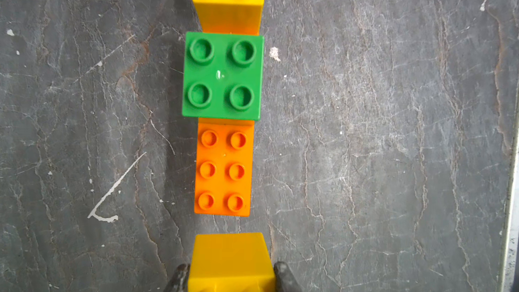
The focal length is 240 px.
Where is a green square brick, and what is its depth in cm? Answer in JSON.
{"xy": [222, 57], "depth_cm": 10.7}
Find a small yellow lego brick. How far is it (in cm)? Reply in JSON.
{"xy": [231, 276], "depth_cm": 8.1}
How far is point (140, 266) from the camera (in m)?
0.19
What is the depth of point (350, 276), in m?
0.19
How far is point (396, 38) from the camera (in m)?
0.18
